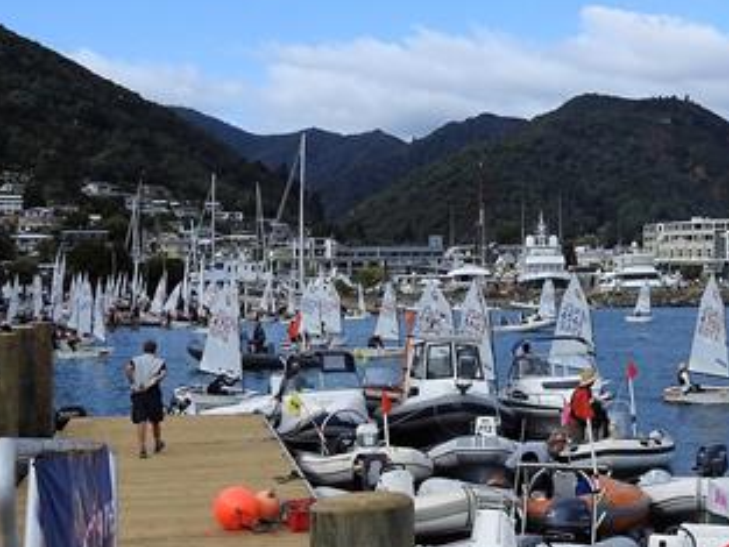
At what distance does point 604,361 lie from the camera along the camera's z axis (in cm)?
7400

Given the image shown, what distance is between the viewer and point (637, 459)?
24.6 metres

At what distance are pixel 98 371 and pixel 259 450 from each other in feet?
169

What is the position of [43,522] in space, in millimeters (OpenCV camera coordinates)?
(-1631, 1289, 6874)

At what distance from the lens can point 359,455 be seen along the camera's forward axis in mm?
20486

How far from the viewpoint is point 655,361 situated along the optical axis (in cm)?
7304

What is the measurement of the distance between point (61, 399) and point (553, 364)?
26945 mm

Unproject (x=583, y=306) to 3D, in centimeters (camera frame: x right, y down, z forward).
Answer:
(653, 97, 3813)

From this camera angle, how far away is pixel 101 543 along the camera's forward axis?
9.64m

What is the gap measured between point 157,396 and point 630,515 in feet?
23.7

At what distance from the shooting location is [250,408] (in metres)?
28.8

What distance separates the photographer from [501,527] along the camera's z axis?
14.5 metres

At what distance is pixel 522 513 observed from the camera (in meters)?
17.3

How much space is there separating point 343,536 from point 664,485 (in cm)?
1649

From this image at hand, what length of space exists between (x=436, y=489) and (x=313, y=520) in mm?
13132

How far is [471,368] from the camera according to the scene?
96.4ft

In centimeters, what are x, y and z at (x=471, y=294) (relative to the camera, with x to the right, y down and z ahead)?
(313, 62, 3748)

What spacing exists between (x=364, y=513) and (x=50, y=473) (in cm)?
288
